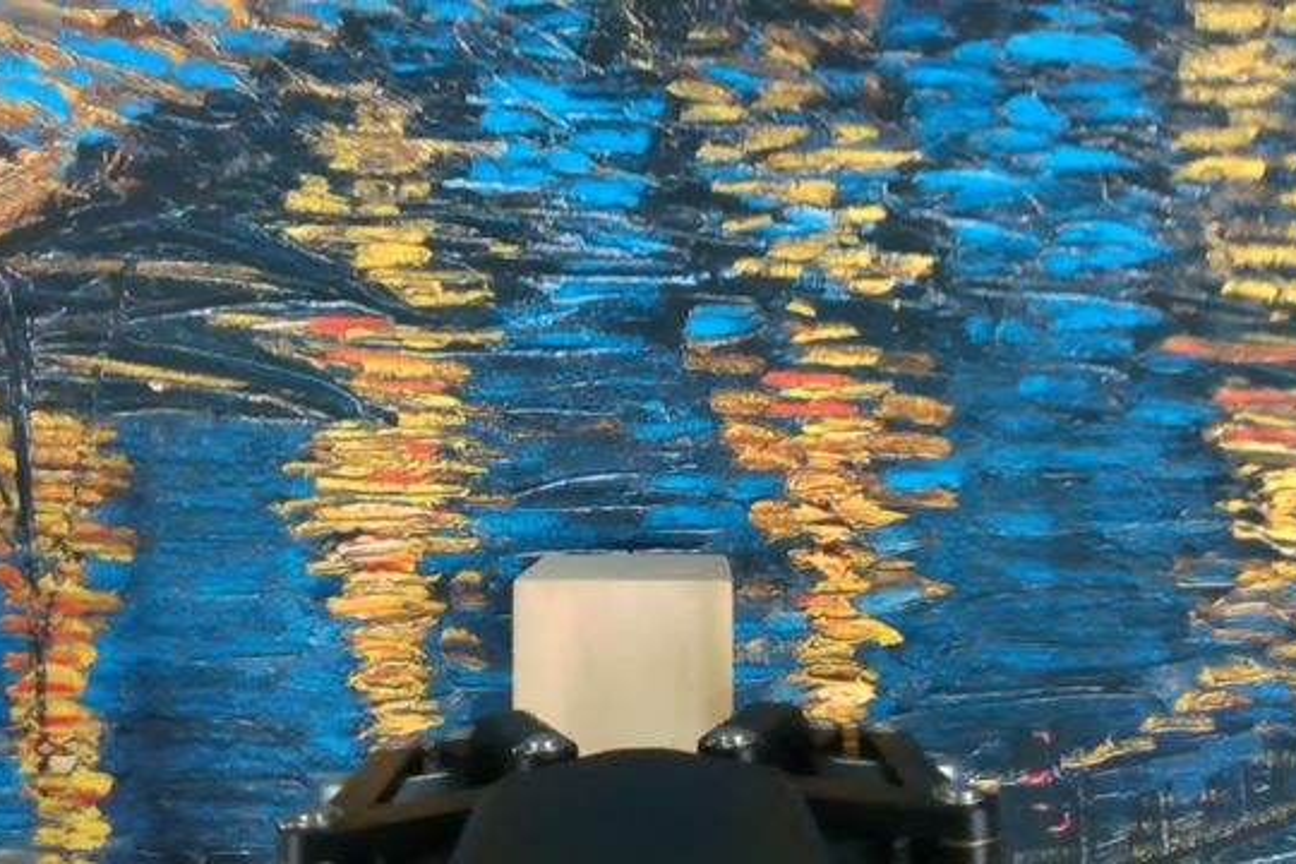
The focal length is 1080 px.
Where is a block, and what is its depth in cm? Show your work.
Position in the image: (622, 615)
Edge pixels: (514, 654), (730, 654)
Span in the image = 730 - 514 = 216 px
True span: about 5.7 cm
Distance from the camera = focal length * true span / span in the image = 1080 * 5.7 / 216 = 28.5 cm
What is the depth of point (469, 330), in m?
0.346
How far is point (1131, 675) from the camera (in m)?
0.339
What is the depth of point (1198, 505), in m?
0.337
